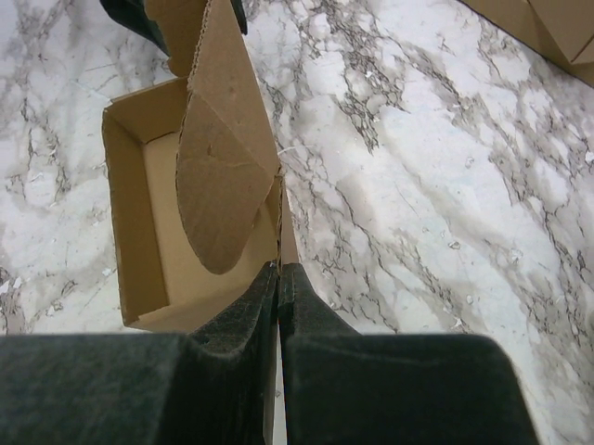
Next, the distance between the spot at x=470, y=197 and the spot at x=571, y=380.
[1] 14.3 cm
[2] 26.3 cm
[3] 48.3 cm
[1]

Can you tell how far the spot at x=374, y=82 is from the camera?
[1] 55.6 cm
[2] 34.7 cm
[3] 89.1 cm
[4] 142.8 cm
[2]

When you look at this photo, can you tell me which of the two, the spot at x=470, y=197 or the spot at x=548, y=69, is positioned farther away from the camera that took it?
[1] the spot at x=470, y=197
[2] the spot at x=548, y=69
[2]

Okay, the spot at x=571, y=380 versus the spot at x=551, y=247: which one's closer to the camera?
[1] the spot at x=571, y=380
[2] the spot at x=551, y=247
[1]

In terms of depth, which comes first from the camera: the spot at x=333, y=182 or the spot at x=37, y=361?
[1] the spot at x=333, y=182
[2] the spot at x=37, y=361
[2]

